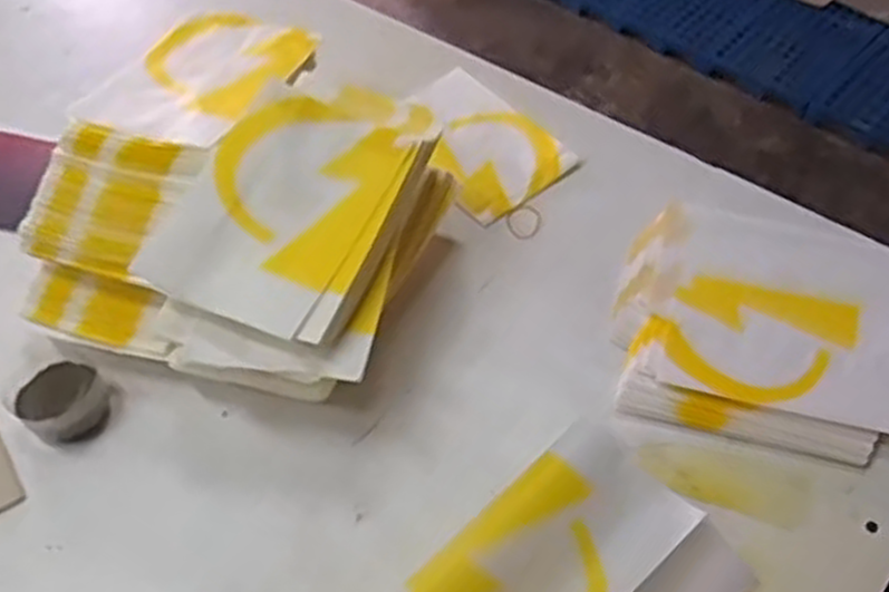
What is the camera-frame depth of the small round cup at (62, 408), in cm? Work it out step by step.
Edge pixels: (12, 403), (110, 403)
Actual span across the line of sight ≈ 6.9 cm
Apparent span = 110 - 12 = 98 px
Focal length ≈ 850 px
Distance = focal length · actual span / apparent span = 850 · 6.9 / 98 = 59.8 cm
